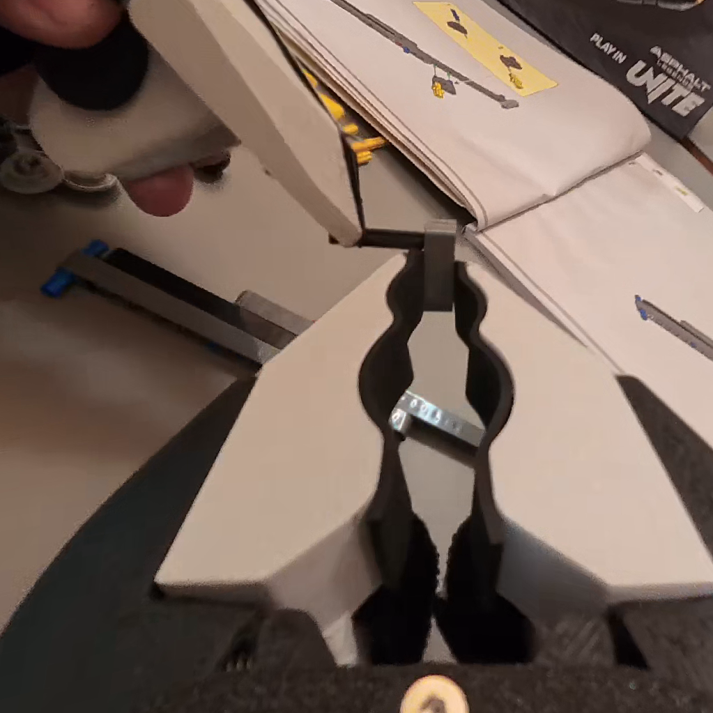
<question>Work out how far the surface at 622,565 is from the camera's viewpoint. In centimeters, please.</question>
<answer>It's roughly 6.3 centimeters from the lens.</answer>
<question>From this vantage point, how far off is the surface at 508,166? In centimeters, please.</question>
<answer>Somewhere near 28.1 centimeters.</answer>
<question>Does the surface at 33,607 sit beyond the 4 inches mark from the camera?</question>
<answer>no</answer>
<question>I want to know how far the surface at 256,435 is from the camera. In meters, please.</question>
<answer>Looks like 0.088 meters.</answer>
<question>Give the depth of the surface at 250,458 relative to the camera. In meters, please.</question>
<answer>Approximately 0.084 meters.</answer>
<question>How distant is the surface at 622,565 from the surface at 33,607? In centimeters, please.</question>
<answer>roughly 6.6 centimeters</answer>
